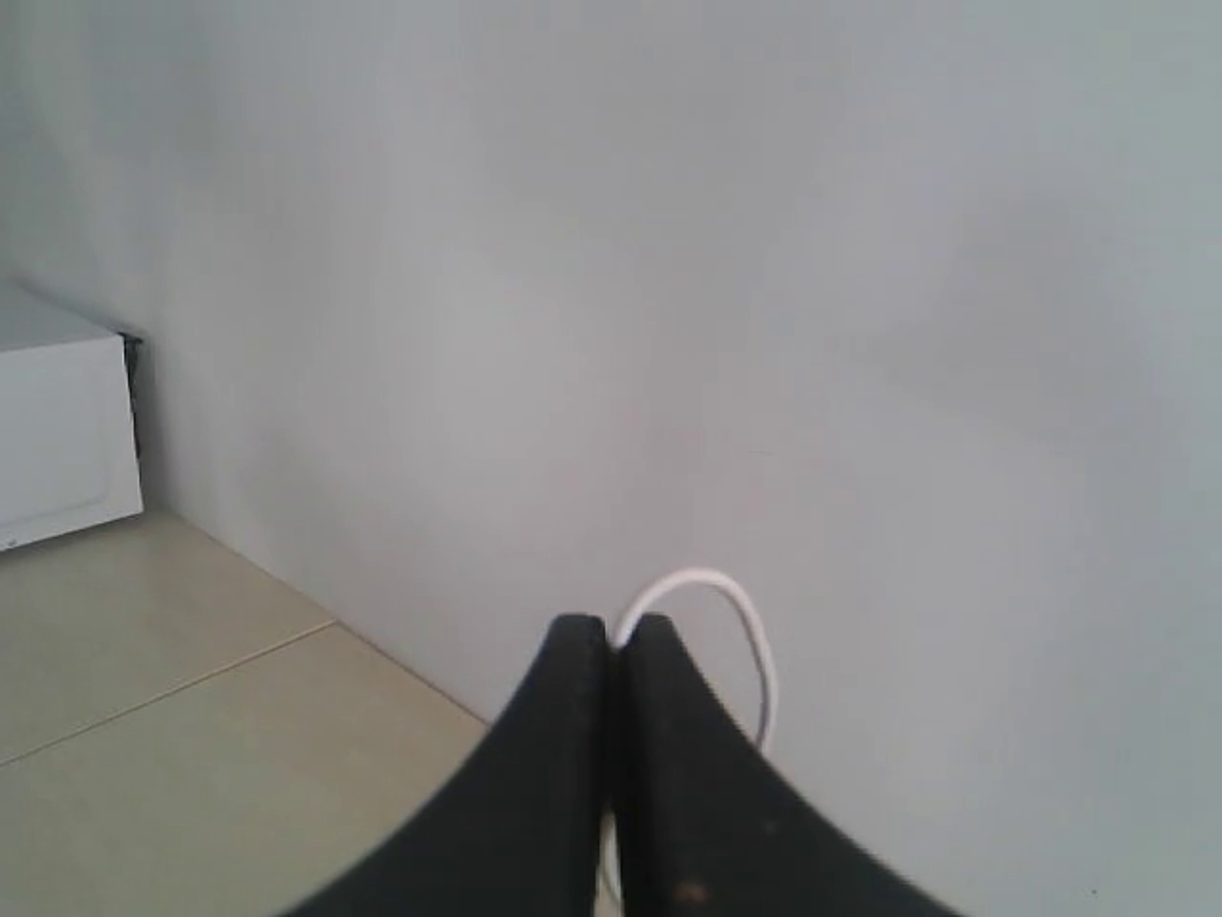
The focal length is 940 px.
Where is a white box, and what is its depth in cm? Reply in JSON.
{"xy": [69, 476], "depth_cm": 121.4}
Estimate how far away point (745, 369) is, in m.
0.606
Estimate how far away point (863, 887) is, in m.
0.064
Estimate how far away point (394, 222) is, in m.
0.823
